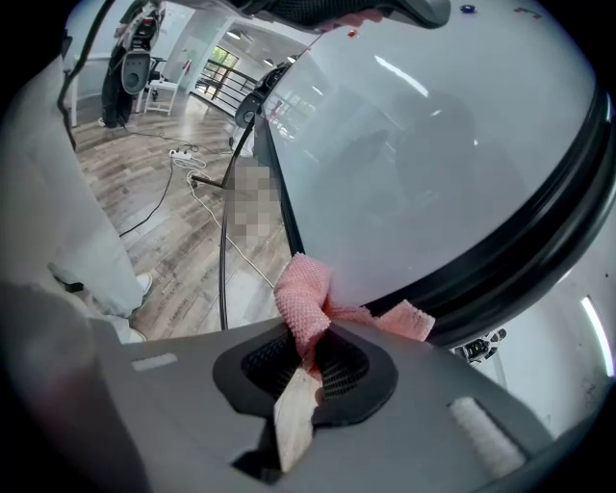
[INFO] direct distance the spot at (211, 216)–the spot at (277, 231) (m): 0.620
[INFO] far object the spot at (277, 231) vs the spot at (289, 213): spot at (277, 231)
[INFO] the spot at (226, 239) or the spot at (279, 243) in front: spot at (226, 239)
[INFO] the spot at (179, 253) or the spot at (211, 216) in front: spot at (179, 253)
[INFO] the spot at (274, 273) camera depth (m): 1.126
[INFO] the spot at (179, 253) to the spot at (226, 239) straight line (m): 0.354
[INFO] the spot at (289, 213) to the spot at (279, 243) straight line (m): 1.182
